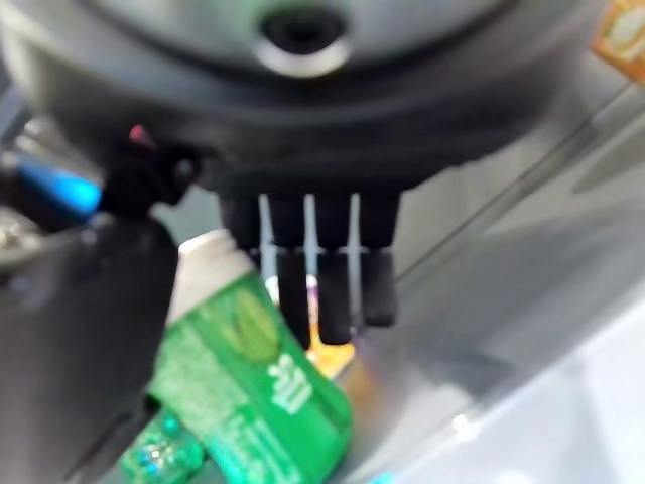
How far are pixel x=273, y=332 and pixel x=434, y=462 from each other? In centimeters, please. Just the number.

5.0

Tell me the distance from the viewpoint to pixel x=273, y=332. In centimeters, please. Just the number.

7.5

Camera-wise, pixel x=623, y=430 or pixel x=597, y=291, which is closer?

pixel x=623, y=430

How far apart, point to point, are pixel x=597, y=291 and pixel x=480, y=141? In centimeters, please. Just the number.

5.3

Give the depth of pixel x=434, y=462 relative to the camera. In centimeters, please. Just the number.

7.3

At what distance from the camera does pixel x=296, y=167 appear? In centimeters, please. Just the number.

6.8

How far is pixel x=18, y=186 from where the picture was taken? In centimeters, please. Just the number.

6.5

